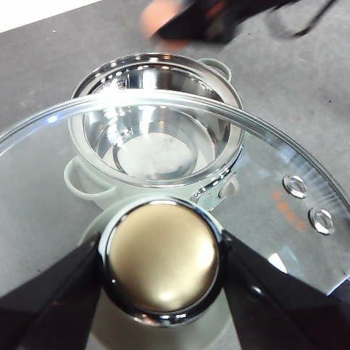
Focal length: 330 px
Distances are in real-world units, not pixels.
Distance (the spot at (4, 139), the spot at (279, 180)): 47 centimeters
closer to viewer the spot at (338, 282) vs the spot at (4, 139): the spot at (4, 139)
depth reading for the spot at (223, 85): 49 centimeters
the spot at (279, 180) z-depth: 56 centimeters
distant one of the spot at (6, 305), the spot at (237, 68): the spot at (237, 68)
the spot at (245, 44) depth estimate: 76 centimeters
